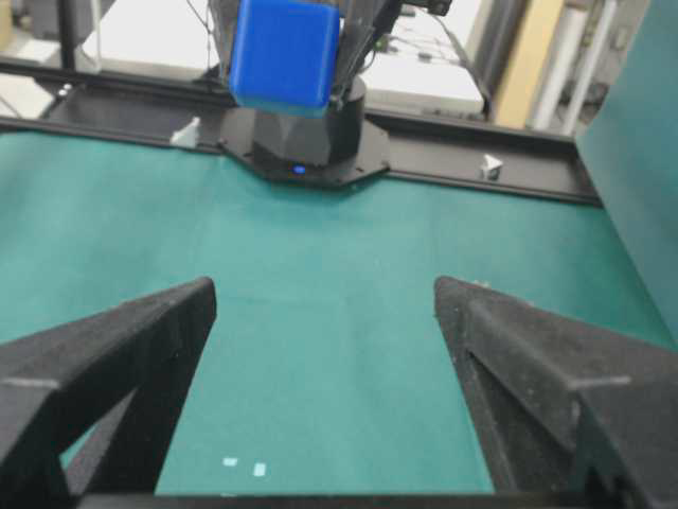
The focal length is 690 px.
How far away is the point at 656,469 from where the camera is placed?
7.8cm

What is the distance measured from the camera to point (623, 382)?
87 mm

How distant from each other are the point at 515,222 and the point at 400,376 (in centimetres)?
29.1

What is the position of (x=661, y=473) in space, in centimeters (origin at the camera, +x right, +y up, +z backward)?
(3.7, -2.4, -7.8)

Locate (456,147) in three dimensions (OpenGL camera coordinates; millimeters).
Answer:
(154, 147, -869)

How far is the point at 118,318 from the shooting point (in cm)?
11.7

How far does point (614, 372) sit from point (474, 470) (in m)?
0.418

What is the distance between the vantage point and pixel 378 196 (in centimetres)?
74.6

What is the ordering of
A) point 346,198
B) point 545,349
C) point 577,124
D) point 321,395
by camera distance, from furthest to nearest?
point 577,124 > point 346,198 > point 321,395 > point 545,349

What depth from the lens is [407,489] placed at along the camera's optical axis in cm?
46.1

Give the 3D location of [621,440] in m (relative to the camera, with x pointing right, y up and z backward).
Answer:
(0.033, -0.020, -0.078)

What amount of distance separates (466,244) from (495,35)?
5.132 ft

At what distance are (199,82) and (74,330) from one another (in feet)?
2.657

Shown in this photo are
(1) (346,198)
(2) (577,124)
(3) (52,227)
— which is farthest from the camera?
(2) (577,124)

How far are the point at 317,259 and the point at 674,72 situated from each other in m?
0.420

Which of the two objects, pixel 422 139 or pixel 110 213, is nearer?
pixel 110 213

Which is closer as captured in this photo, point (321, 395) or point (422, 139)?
point (321, 395)

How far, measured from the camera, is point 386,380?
0.537m

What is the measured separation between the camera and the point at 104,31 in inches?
39.97

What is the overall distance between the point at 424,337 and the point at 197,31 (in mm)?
742

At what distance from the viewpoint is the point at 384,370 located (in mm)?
545

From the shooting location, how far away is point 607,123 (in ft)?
2.772

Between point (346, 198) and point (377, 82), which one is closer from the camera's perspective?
point (346, 198)
